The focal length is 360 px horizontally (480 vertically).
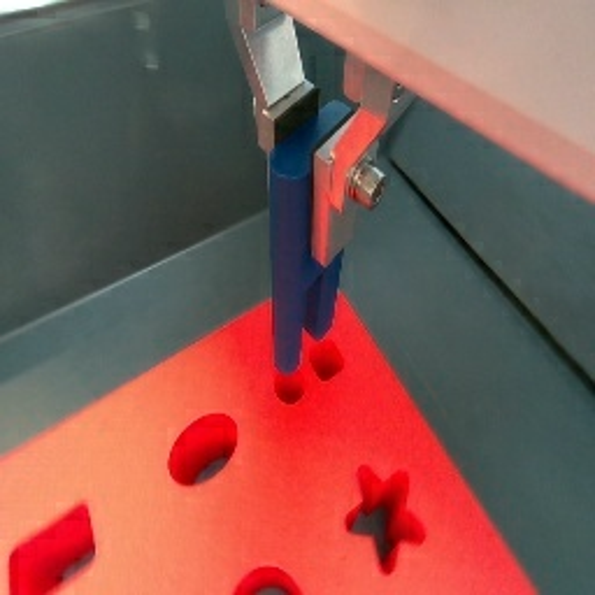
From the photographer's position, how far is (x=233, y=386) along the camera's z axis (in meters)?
0.206

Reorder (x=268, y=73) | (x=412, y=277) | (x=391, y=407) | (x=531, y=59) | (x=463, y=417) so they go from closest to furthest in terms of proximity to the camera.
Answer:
(x=531, y=59), (x=268, y=73), (x=391, y=407), (x=463, y=417), (x=412, y=277)

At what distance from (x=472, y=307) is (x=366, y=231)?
4.10 inches

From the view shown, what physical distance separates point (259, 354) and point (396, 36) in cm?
16.4

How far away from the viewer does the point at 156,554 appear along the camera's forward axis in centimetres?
16.5

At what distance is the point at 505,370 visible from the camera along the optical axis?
0.270 metres

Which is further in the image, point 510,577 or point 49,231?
point 49,231

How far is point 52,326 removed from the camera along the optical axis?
0.284 m

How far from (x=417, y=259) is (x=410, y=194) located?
0.222 ft

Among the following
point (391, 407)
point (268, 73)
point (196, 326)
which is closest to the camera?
point (268, 73)

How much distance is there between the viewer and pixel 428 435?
19.4 centimetres

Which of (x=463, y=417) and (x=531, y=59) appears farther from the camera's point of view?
(x=463, y=417)

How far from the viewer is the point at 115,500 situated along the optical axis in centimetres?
17.6

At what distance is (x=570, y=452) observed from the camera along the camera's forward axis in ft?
0.790

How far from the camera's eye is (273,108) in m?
0.123

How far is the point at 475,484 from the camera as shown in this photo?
0.230 m

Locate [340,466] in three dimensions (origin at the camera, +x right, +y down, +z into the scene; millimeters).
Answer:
(25, 65, 185)

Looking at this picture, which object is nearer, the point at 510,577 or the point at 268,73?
the point at 268,73

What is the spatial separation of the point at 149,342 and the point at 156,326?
12mm

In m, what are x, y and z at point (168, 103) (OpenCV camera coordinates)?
(-0.093, -0.110, 0.273)

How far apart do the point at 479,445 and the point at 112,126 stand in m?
0.307

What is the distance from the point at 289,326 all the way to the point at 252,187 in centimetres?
19.0

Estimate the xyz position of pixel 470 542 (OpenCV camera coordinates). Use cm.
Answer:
(8.4, 8.7, 16.9)
